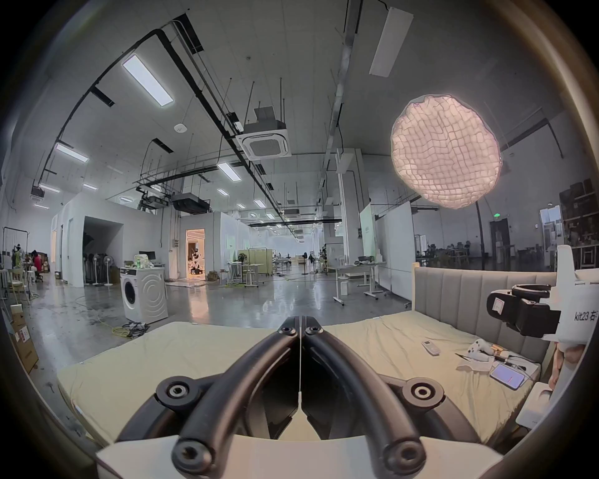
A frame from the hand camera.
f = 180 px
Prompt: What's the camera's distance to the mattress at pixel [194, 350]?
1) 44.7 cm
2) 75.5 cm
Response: 2

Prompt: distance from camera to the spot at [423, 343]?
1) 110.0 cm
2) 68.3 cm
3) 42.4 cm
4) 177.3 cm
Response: 2

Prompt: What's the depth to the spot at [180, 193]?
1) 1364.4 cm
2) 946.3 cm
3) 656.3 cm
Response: 3

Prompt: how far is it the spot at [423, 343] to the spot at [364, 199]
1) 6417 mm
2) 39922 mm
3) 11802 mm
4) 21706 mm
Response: 1

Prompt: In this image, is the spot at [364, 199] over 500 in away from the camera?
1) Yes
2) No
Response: 2

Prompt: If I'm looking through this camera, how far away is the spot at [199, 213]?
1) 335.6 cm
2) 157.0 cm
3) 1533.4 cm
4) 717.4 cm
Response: 4

